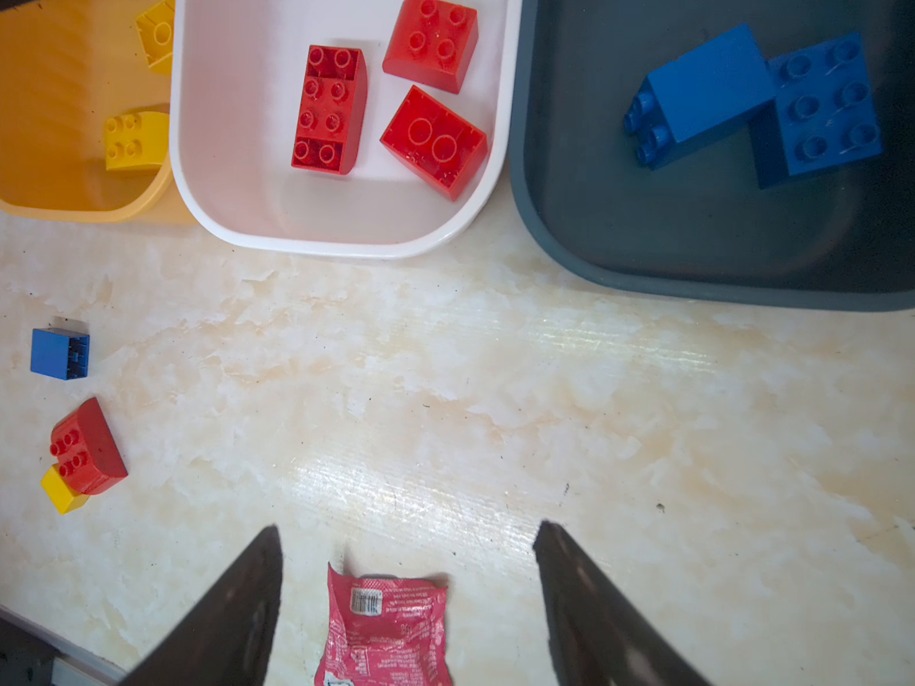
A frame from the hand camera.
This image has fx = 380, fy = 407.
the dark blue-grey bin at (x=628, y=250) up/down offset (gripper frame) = up by 32 millimetres
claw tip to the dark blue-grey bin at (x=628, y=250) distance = 175 millimetres
